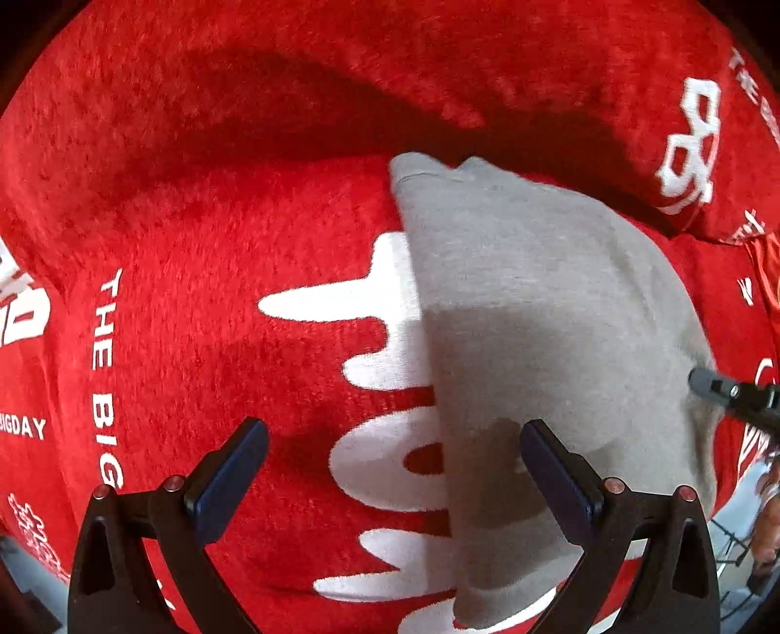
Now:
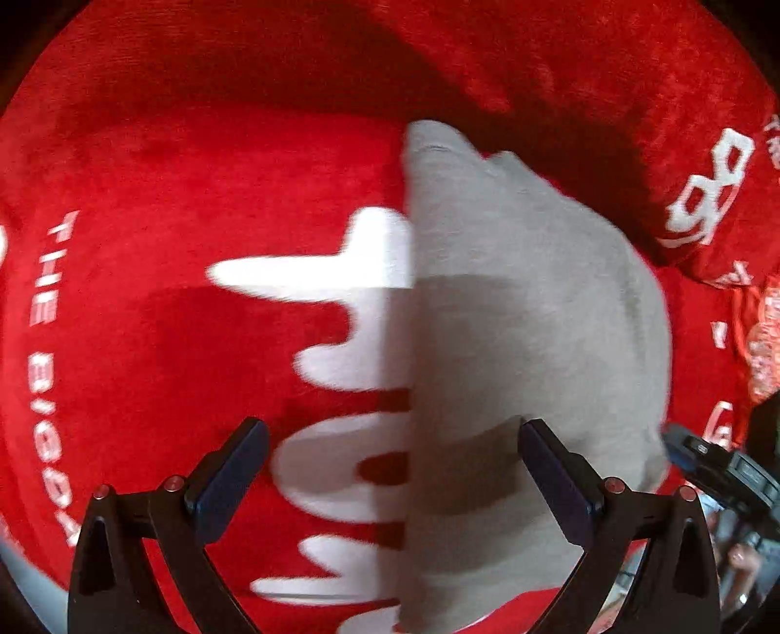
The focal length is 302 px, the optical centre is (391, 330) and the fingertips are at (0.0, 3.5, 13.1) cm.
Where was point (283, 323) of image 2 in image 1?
[326, 340]
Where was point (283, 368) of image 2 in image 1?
[331, 379]
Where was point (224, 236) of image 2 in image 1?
[264, 275]
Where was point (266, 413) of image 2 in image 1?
[319, 419]
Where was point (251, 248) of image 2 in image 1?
[290, 282]
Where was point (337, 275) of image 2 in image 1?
[366, 295]
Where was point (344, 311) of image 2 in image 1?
[376, 324]
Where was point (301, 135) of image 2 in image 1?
[314, 182]
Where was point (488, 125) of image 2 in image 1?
[469, 141]
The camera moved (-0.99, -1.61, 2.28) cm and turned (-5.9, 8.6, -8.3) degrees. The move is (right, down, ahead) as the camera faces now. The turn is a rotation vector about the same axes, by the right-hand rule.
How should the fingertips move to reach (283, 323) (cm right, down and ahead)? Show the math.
In image 1: (326, 340)
Lens distortion: small
With the camera's turn undone = (326, 340) rotated by (5.9, -8.6, 8.3) degrees = (278, 295)
Shift in y = 295 − 323 = -28 px
Pixels from centre = 295 − 330 = -35 px
Depth = (focal length × move down − pixels from centre × move ahead) ÷ shift = (302 × (-1.61) − (-35) × 2.28) ÷ (-28) = (-486.22 − (-79.8)) ÷ (-28) = -406.42 ÷ (-28) = 14.5 cm
Right of the camera ≈ -5.4 cm
Down from the camera ≈ -0.4 cm
From the fingertips = (right, down, depth) − fingertips = (-5.4, -0.4, 14.5) − (0.0, 3.5, 13.1) = (-5.4, -3.9, 1.4) cm
Would the fingertips close on that exact spot? no
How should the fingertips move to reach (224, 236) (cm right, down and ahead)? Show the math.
In image 1: (264, 275)
Lens distortion: too large to triangulate
Depth by eye ≈ 14.3 cm
Right of the camera ≈ -9.3 cm
Down from the camera ≈ -5.2 cm
From the fingertips = (right, down, depth) − fingertips = (-9.3, -5.2, 14.3) − (0.0, 3.5, 13.1) = (-9.3, -8.7, 1.2) cm
Would the fingertips close on that exact spot? no
